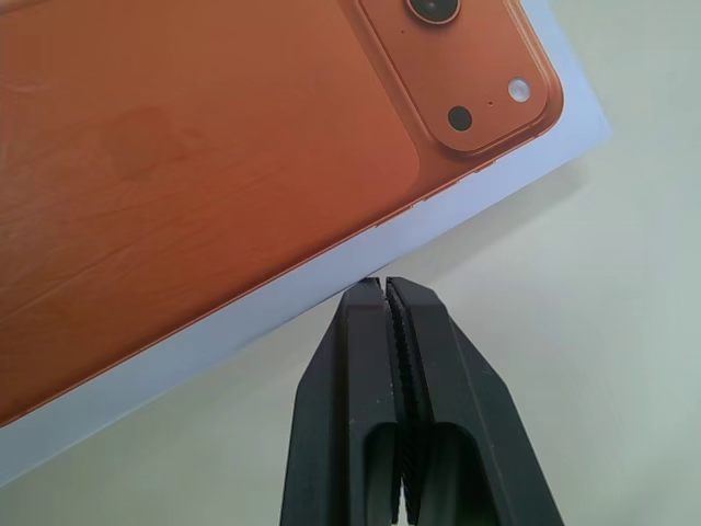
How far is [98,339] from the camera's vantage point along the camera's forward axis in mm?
92

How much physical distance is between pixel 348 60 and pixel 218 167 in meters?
0.04

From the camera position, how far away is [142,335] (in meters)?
0.09

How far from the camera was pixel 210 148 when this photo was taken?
0.323ft

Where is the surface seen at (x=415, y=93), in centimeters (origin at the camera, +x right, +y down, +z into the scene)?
(1.8, -4.3, 11.0)

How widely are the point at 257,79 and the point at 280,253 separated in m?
0.04

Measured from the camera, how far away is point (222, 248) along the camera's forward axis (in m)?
0.10

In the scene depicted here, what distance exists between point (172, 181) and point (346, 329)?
0.05 meters

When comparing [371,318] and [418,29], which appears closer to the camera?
[371,318]

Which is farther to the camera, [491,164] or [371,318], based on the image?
[491,164]

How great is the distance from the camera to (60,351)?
9.0 cm

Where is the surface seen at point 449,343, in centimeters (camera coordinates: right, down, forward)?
(1.7, 1.3, 7.1)

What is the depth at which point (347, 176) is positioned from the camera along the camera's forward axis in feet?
0.34

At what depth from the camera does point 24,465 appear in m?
0.08

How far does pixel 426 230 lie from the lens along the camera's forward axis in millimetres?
102

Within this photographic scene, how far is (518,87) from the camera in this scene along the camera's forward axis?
0.369 feet

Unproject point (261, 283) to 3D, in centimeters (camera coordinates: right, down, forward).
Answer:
(-1.8, 0.5, 9.6)

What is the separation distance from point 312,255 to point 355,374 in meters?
0.04

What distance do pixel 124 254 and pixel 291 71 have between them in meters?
0.06

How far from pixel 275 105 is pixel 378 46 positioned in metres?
0.03
